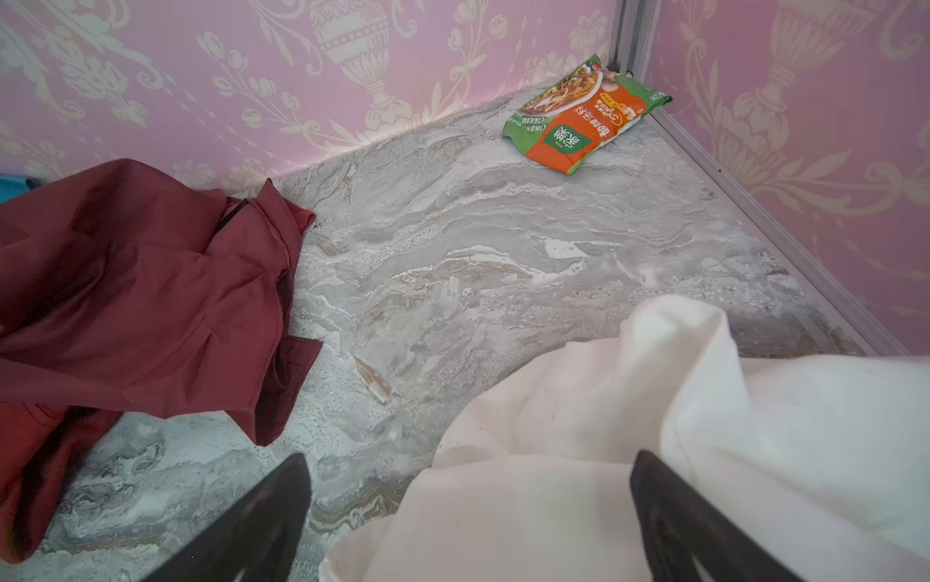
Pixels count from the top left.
Quick one: fingertip distance to the maroon cloth at x=147, y=271?
(a) 0.593 m
(b) 0.351 m
(c) 1.699 m
(d) 1.004 m
(b) 0.351 m
